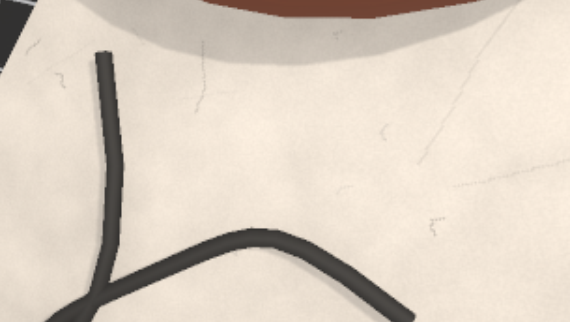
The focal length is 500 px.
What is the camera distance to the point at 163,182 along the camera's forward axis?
0.157 m

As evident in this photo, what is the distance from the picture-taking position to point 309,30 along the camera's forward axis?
149 millimetres

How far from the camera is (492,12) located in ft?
0.466

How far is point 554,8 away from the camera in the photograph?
14.0 centimetres

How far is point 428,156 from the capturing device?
145 millimetres

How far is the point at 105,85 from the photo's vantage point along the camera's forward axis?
0.505 ft

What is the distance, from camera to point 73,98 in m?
0.162

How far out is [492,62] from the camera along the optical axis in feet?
0.467
